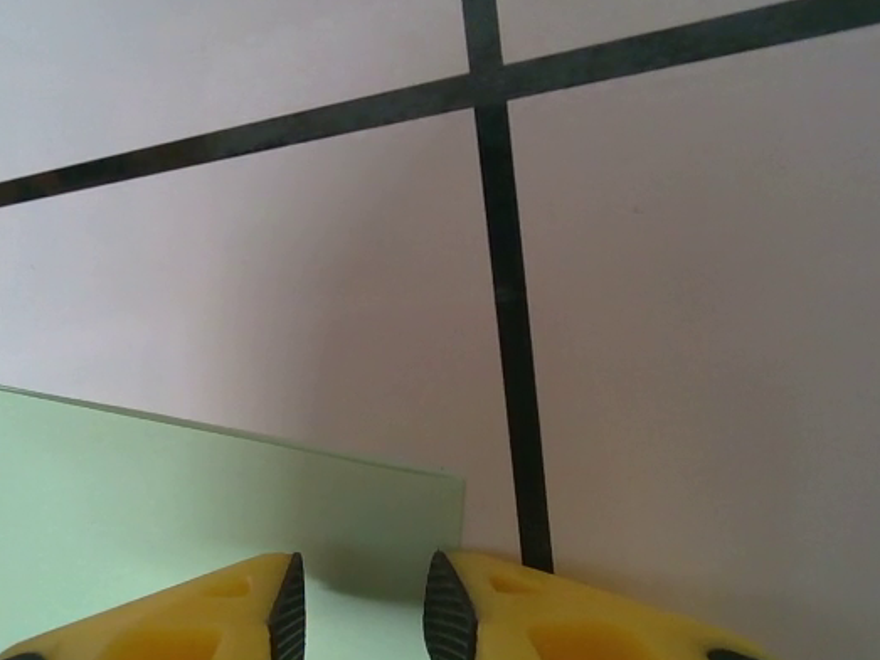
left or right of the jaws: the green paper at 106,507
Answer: left
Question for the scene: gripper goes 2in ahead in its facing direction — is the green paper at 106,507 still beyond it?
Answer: nope
